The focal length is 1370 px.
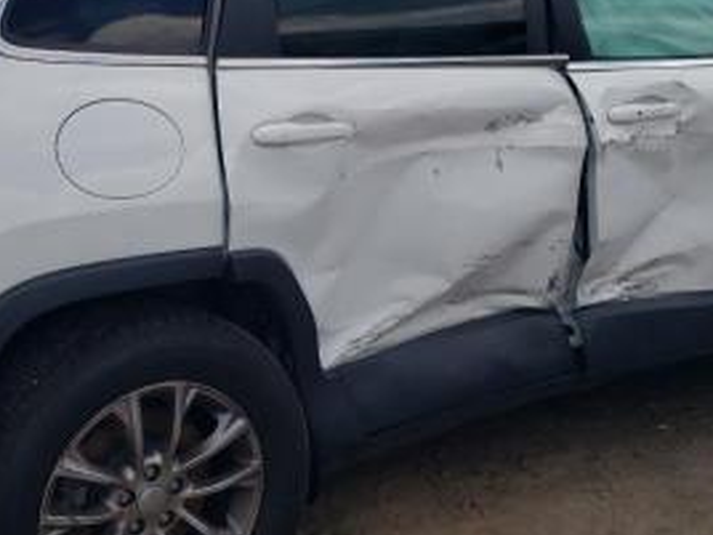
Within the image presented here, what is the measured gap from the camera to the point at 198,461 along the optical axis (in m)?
2.97

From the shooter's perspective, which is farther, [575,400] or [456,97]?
[575,400]

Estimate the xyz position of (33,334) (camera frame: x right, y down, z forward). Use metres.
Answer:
(-0.66, 0.13, 2.79)

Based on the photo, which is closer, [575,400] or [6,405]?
[6,405]

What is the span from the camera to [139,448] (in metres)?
2.88

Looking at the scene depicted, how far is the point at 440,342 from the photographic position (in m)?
3.44

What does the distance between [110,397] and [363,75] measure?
946 millimetres

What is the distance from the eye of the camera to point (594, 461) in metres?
4.17

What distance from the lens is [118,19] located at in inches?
112

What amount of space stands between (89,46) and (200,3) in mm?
303

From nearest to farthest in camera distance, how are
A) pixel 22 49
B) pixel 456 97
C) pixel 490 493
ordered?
pixel 22 49 < pixel 456 97 < pixel 490 493

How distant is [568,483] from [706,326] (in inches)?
23.8

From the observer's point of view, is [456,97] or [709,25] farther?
[709,25]

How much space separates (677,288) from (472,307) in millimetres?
737

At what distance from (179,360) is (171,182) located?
1.22 ft

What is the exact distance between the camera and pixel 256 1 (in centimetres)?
303

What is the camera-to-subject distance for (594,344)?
3742 millimetres

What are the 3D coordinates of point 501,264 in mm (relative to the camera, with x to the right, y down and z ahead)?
(368, -9, 3504)

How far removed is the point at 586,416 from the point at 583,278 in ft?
2.93

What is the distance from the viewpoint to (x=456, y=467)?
4.09m

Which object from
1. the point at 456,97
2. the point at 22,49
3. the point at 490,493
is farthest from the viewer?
the point at 490,493

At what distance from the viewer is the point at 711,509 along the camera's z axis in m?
3.93

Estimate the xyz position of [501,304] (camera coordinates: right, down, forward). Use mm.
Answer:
(375, 94, 3577)
